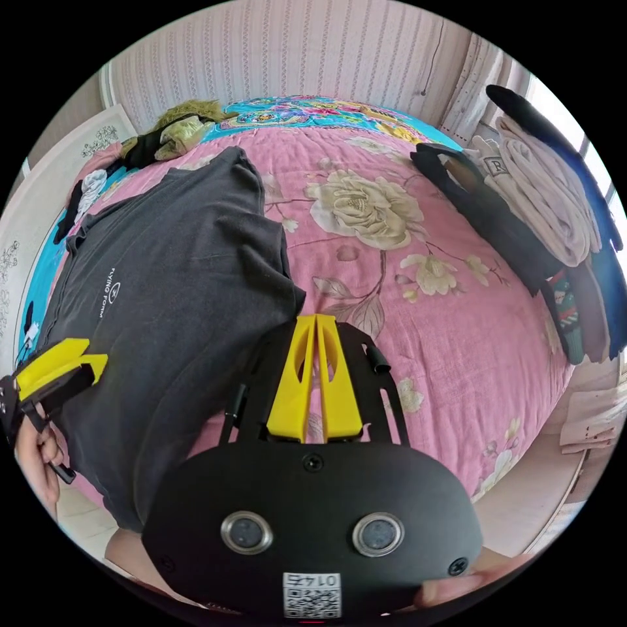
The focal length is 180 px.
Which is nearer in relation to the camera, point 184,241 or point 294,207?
point 184,241

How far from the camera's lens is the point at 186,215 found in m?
0.193

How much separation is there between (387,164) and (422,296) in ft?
0.985

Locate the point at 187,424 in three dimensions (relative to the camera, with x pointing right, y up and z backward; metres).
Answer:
(-0.096, -0.081, -0.110)

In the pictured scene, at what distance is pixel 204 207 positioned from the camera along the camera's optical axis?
7.91 inches

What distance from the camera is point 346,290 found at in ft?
0.566

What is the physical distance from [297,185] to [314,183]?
2.7cm

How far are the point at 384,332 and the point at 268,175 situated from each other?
0.290 meters

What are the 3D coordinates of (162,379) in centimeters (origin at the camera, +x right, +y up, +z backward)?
(-12.7, -5.1, -12.2)

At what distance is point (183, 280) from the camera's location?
6.35 inches

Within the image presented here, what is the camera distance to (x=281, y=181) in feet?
0.770

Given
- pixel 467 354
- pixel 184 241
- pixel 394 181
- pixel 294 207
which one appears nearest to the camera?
pixel 467 354

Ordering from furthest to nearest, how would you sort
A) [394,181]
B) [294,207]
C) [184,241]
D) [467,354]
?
1. [394,181]
2. [294,207]
3. [184,241]
4. [467,354]

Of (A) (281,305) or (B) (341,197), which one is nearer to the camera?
(A) (281,305)

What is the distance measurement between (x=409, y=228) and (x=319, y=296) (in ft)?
0.534

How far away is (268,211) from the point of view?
0.214 meters

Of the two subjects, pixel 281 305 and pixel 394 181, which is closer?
pixel 281 305

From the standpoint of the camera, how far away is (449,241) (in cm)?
20.3

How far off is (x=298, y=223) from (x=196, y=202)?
15.9 centimetres

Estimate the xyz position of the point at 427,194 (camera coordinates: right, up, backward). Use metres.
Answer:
(0.210, 0.226, -0.244)

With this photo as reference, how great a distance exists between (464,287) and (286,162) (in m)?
0.336

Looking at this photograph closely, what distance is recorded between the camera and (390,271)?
18.1 centimetres

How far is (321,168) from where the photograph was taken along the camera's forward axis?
24.8cm
